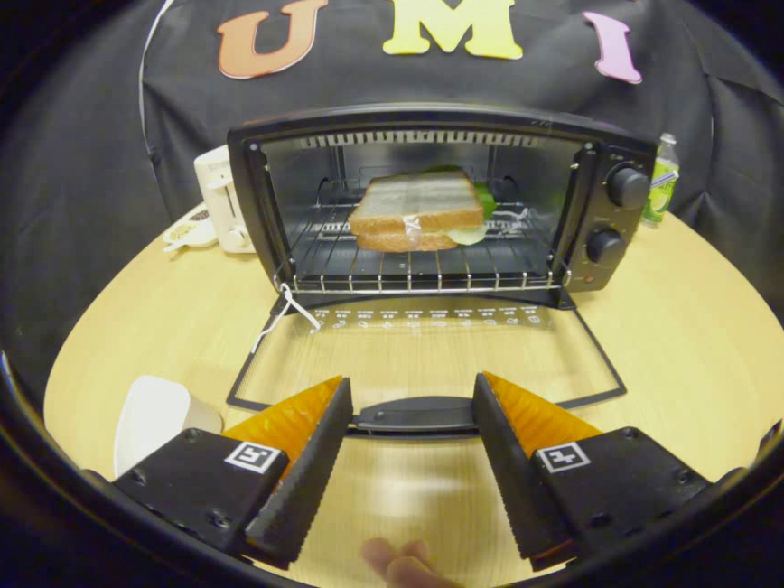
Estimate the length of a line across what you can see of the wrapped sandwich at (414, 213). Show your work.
True span: about 10.1 cm
Endpoints: (348, 220), (481, 206)
Apparent span = sqrt((481 - 348)^2 + (220 - 206)^2) = 134 px
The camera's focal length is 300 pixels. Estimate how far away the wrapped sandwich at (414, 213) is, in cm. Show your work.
Depth = focal length * true span / apparent span = 300 * 10.1 / 134 = 22.6 cm
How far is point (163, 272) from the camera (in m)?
0.332
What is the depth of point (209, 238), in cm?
37.7
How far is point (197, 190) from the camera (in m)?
0.625
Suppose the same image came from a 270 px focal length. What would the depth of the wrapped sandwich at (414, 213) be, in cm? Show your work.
Depth = focal length * true span / apparent span = 270 * 10.1 / 134 = 20.4 cm
